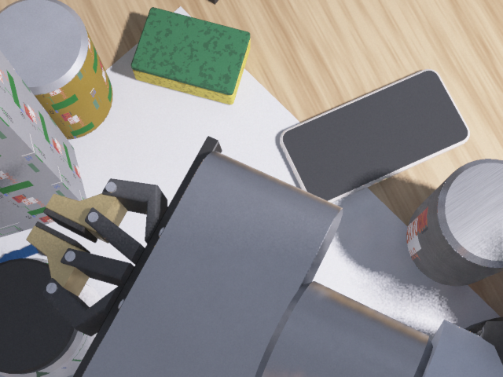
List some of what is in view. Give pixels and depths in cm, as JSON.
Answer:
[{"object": "phone", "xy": [374, 137], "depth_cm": 62.1}, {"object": "can", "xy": [460, 226], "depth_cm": 50.0}]

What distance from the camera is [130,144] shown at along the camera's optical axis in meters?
0.628

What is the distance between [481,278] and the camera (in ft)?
1.820

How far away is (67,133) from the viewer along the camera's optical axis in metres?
0.610

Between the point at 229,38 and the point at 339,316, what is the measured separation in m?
0.373

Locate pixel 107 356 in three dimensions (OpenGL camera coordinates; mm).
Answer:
(-57, -67, -305)

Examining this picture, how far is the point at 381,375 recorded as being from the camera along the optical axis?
27.8 cm

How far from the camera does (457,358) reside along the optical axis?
275 millimetres

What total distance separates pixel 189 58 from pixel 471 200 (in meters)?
0.251

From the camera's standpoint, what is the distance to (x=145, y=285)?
1.027 feet

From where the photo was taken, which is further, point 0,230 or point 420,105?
point 420,105

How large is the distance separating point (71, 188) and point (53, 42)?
10.4 cm

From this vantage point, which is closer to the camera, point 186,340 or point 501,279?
point 186,340

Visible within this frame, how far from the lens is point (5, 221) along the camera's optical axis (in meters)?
0.568

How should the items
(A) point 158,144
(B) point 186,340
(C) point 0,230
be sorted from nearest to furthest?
1. (B) point 186,340
2. (C) point 0,230
3. (A) point 158,144

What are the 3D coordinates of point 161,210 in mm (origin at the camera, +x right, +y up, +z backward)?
(-39, -9, -333)

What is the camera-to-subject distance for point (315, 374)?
0.924ft

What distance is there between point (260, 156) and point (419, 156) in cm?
12.8
